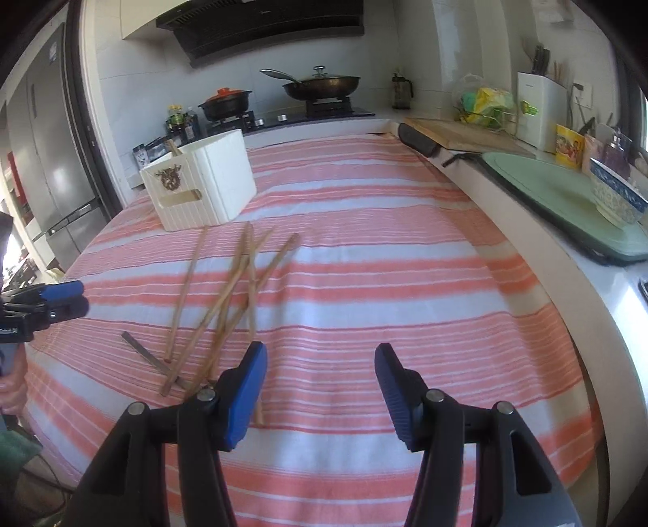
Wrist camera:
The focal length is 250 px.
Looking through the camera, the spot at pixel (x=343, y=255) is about 255 millimeters away.
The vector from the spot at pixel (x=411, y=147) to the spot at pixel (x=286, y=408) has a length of 593 millimeters.
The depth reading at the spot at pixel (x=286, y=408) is 145 millimeters.
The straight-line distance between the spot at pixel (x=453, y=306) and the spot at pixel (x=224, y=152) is 345 millimeters.
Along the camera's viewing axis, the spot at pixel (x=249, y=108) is 1057 millimeters out.
